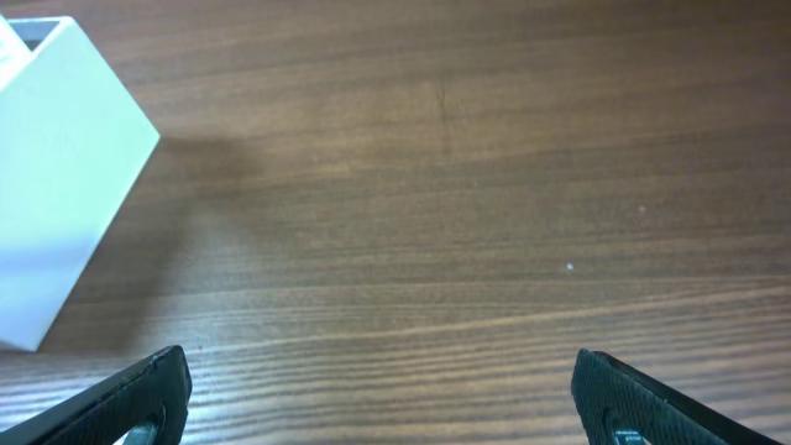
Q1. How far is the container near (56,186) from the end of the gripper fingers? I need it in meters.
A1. Around 0.263 m, I'd say.

